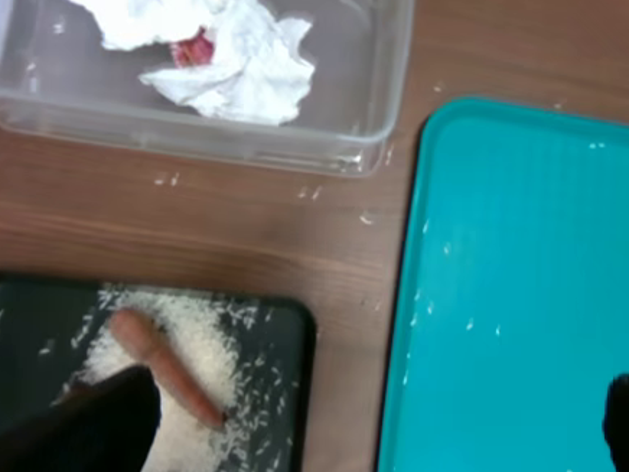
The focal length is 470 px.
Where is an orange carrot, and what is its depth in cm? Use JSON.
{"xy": [133, 329], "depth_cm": 35.2}
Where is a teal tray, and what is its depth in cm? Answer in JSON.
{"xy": [560, 287], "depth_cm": 42.8}
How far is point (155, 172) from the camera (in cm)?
39.4
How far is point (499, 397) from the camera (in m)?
0.41
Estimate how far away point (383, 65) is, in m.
0.43
